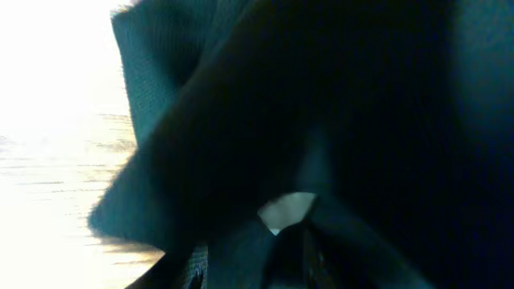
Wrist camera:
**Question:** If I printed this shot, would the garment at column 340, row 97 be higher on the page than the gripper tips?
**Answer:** yes

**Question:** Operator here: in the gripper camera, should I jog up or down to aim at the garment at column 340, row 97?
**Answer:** up

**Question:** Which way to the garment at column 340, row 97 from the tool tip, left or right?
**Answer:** right

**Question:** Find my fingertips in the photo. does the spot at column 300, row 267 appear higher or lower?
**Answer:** lower

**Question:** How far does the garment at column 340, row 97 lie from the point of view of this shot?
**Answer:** ~9.6 cm

